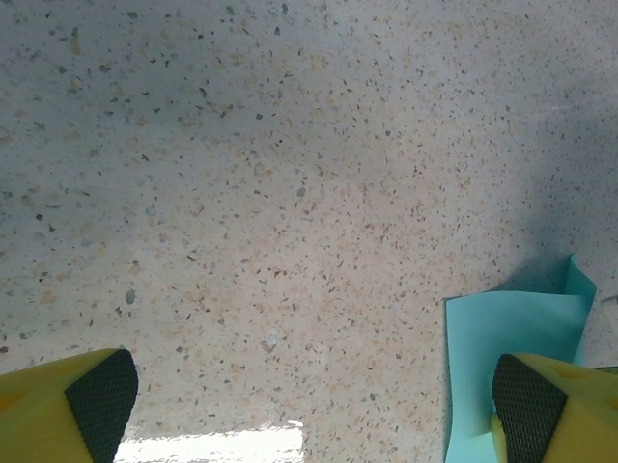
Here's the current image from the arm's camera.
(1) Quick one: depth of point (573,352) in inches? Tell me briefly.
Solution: 11.6 inches from the camera.
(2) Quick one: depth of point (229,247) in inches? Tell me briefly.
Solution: 6.4 inches from the camera.
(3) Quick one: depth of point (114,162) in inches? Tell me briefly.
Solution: 5.5 inches from the camera.
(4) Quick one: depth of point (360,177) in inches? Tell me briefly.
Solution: 7.7 inches from the camera.
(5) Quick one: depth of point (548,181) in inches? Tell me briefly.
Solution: 11.1 inches from the camera.
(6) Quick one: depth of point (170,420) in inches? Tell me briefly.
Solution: 6.0 inches from the camera.
